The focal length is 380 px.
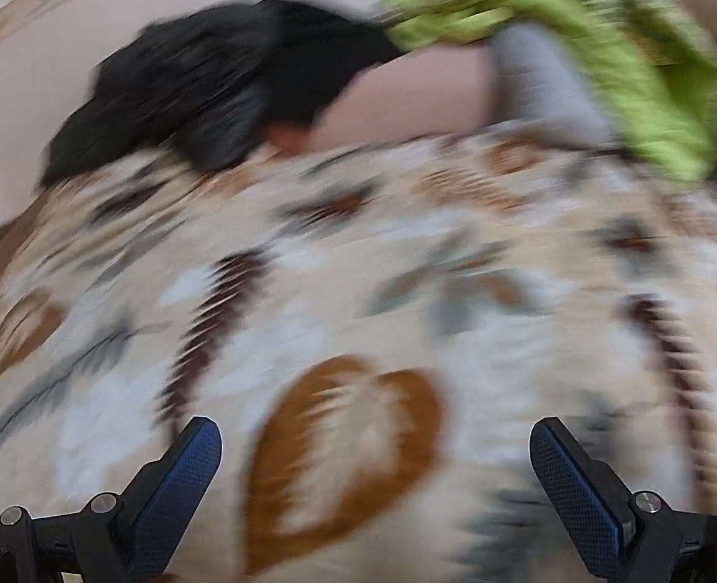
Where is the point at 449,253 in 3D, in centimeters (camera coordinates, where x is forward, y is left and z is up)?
(35.6, -8.6, 3.6)

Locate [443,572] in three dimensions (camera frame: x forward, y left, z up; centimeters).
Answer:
(14.7, -4.0, -13.7)

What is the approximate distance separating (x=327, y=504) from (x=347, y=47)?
28.34 inches

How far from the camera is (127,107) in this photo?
1.747 ft

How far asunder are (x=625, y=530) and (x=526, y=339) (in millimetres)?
226

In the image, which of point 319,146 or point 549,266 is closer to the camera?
point 549,266

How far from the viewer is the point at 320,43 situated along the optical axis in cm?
61.1

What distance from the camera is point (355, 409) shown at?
23.0 centimetres

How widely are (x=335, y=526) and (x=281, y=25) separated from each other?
2.599 ft

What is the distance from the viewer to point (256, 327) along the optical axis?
29.7 cm

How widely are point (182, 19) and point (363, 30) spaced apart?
372 millimetres

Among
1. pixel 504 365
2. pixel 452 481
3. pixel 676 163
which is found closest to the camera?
pixel 452 481

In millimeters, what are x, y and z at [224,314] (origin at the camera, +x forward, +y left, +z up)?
(311, 114, -19)

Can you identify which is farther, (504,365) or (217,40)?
(217,40)

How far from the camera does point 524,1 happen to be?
1.830ft

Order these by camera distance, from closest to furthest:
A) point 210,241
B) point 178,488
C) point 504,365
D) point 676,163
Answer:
point 178,488, point 504,365, point 210,241, point 676,163

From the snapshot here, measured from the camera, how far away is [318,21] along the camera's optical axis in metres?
0.642

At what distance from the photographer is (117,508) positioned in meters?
0.061

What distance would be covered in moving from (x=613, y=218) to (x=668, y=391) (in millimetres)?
274

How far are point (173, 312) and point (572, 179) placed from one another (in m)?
0.550

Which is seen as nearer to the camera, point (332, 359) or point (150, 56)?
point (332, 359)

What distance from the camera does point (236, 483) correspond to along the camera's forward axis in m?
0.190

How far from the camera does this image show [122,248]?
1.369 feet
